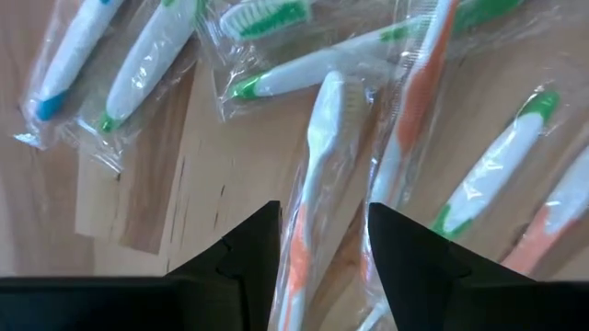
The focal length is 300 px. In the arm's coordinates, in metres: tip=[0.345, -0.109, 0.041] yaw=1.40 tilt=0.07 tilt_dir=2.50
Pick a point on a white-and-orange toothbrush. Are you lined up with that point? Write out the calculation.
White-and-orange toothbrush: at (340, 109)
Going straight down, the gripper lands at: (317, 195)
Gap right in the picture ≈ 0.009 m
Gap up in the picture ≈ 0.038 m
Picture right, in the arm's axes = (cos(yaw), sin(yaw)) = (cos(1.40), sin(1.40)) = (0.170, 0.985)
Picture up, in the arm's axes = (-sin(yaw), cos(yaw)) = (-0.985, 0.170)
Move = gap right · picture right + gap up · picture up = 0.009 · (0.170, 0.985) + 0.038 · (-0.985, 0.170) = (-0.036, 0.015) m
Target = tip + move = (0.345, -0.109) + (-0.036, 0.015) = (0.309, -0.094) m
Distance to move = √((-0.036)² + 0.015²) = 0.039 m
Lined up (within 0.02 m)? 0.039 ≥ 0.02, so no
